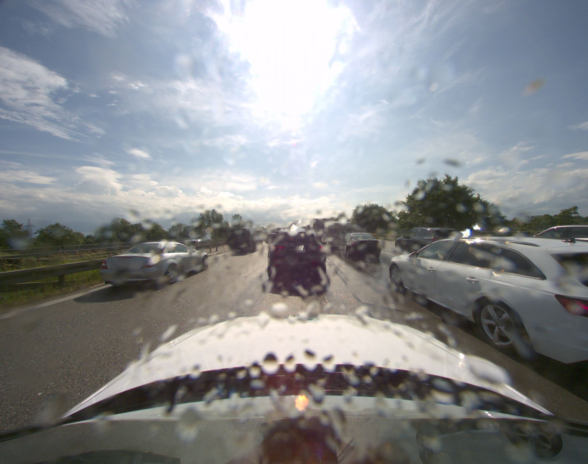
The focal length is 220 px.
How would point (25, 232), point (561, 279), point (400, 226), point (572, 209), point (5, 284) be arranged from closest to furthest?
point (561, 279) → point (5, 284) → point (572, 209) → point (400, 226) → point (25, 232)

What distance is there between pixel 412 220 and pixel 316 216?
16.6m

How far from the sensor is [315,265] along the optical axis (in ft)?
21.0

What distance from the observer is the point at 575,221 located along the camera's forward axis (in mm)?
21805

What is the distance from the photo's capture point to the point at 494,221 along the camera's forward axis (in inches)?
1179

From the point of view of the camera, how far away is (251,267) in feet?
32.2

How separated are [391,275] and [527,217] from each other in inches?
1172

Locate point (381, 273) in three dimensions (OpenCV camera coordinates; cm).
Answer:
(291, 147, 771)

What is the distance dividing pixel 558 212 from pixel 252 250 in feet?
98.0

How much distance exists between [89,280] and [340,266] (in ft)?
28.7

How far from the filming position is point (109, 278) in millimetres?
5809

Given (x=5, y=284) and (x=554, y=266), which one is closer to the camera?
(x=554, y=266)

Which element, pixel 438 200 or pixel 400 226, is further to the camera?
pixel 400 226

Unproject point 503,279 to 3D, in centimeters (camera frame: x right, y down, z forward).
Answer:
(259, 60, 278)

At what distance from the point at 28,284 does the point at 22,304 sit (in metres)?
0.79

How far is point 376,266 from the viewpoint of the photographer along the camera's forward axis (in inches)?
366

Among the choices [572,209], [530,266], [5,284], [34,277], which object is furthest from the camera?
[572,209]

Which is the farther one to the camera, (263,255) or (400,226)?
(400,226)

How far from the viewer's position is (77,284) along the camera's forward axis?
6474mm

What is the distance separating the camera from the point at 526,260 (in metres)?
2.75

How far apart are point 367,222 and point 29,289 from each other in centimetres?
5687

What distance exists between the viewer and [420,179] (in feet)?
105

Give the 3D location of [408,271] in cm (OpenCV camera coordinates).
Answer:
(248, 92, 492)
